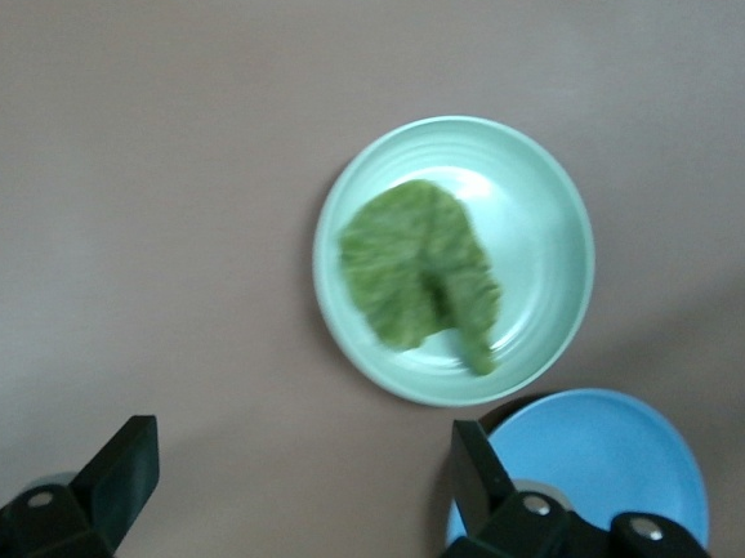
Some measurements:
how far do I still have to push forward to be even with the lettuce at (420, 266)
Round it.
The axial distance from the jaws to the lettuce at (420, 266) is 18 cm.
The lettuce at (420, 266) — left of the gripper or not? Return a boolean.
false
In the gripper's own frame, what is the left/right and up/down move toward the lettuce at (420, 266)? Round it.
The alignment correction needed for the lettuce at (420, 266) in the end effector's frame is 7 cm right and 4 cm up.
